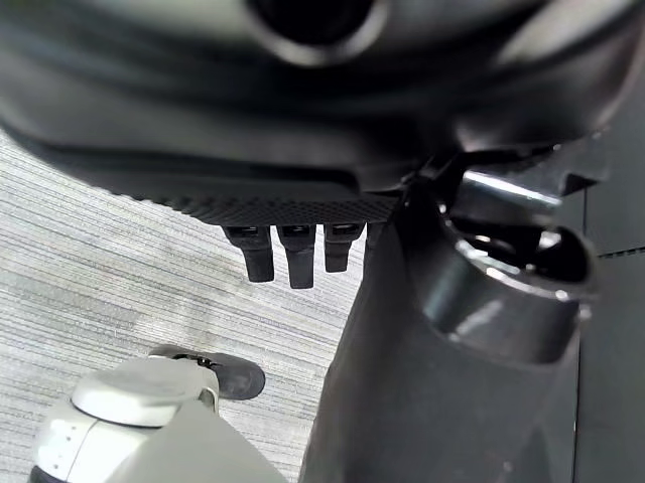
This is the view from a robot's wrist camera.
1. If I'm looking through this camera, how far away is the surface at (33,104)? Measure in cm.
5 cm.
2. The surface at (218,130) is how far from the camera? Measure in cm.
6 cm.
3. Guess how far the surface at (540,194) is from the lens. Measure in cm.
6 cm.
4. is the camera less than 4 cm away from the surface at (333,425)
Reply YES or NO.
NO.
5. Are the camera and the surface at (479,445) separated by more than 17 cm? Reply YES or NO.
NO.
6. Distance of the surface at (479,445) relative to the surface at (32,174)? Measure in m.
0.66 m.
